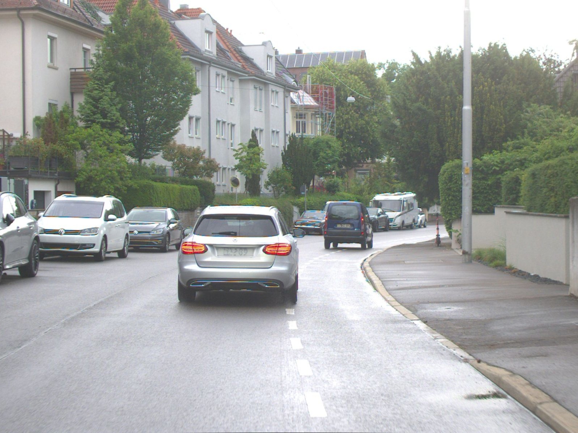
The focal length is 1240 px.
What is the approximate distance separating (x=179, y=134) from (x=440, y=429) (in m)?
50.4

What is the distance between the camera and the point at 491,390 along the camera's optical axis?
9.61 meters

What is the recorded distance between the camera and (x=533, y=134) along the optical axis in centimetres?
5080

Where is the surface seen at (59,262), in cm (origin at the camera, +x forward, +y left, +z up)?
(2736, 507, -100)

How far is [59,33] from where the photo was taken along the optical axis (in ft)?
182

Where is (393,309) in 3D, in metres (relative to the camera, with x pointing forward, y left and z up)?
(17.28, -1.47, -1.28)

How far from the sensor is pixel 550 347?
12.1 metres

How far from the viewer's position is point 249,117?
7984 cm

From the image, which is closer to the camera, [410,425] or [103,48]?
[410,425]

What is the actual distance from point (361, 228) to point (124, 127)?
1376 cm

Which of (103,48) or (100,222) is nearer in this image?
(100,222)

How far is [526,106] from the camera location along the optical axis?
173ft

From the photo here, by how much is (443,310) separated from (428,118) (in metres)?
35.6

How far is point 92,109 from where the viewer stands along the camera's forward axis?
191 feet

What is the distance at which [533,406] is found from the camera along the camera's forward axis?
871 centimetres

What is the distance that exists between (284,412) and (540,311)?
778 centimetres

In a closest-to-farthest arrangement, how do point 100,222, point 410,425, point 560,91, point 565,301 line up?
point 410,425 < point 565,301 < point 100,222 < point 560,91

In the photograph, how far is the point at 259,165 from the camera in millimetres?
73248

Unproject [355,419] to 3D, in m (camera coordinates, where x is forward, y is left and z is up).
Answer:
(8.30, -0.45, -1.35)

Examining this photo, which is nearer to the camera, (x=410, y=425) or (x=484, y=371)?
(x=410, y=425)

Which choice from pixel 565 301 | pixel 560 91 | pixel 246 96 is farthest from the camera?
pixel 246 96

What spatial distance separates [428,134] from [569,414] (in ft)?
144

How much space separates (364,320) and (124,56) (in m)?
43.0
